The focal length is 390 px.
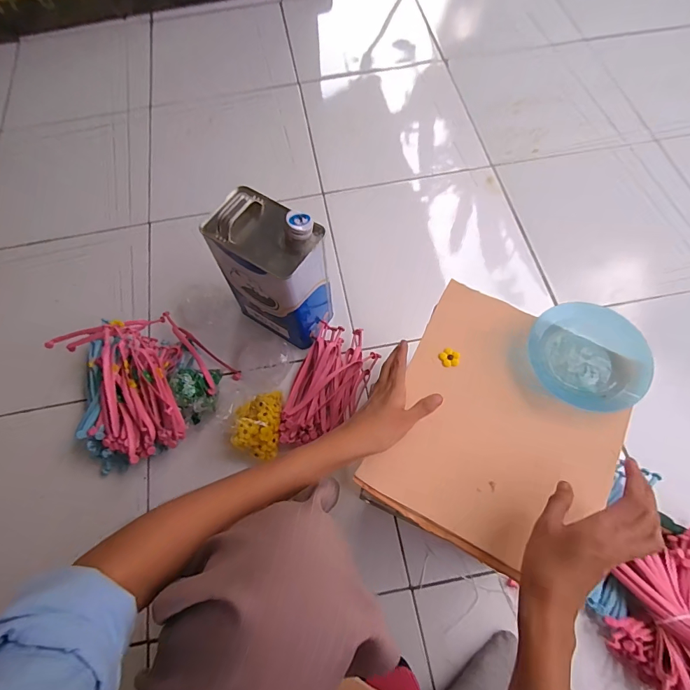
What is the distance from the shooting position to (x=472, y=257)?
0.924m

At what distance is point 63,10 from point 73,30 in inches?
1.97

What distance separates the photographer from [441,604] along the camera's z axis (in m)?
0.566

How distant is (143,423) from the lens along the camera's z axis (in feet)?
1.971

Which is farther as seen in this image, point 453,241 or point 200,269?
point 453,241

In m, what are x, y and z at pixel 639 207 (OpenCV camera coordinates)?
(0.643, -0.298, 0.877)

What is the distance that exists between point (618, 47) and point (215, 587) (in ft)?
4.848

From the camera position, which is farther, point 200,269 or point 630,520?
point 200,269

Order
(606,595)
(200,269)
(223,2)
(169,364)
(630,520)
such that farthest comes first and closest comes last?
1. (223,2)
2. (200,269)
3. (169,364)
4. (606,595)
5. (630,520)

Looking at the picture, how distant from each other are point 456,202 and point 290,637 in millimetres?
908

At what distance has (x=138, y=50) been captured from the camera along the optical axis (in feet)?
3.510

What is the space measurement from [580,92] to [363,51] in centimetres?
86.9

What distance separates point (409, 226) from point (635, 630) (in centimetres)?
83.2

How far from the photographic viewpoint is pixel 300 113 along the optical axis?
0.991 metres

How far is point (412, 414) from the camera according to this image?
0.385 m

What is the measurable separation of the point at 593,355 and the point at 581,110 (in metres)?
0.806

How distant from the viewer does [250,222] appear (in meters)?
0.577

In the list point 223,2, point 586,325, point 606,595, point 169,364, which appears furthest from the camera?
point 223,2

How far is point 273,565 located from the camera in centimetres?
22.0

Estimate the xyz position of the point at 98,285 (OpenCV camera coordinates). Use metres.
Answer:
(-0.522, -0.124, 0.816)

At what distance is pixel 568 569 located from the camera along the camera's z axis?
0.982ft

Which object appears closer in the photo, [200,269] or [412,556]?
[412,556]

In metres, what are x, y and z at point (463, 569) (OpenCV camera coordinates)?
(0.179, 0.341, 0.581)
